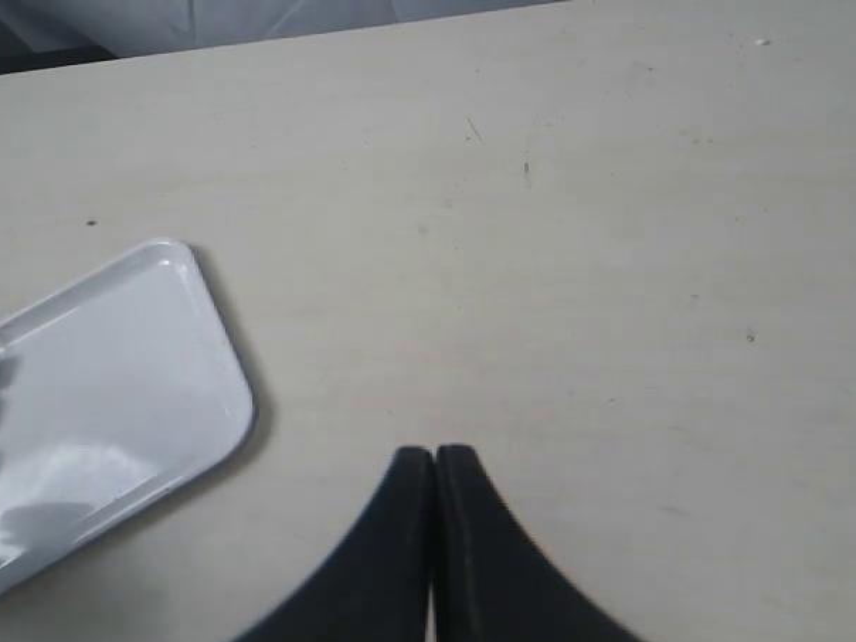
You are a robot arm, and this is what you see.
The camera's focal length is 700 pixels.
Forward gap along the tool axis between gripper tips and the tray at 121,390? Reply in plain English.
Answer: For the fingertips to be even with the tray at 121,390, the arm must advance 12.2 inches.
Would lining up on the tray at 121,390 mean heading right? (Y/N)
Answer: N
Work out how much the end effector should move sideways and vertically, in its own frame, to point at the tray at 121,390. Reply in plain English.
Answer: To center the tray at 121,390 on the tool axis, the gripper moves 7.9 inches to the left and 5.3 inches down.
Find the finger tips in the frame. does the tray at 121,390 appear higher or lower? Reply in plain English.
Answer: The tray at 121,390 is higher in the frame.
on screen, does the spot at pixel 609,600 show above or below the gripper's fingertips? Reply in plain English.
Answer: The spot at pixel 609,600 appears below the gripper's fingertips in the image.
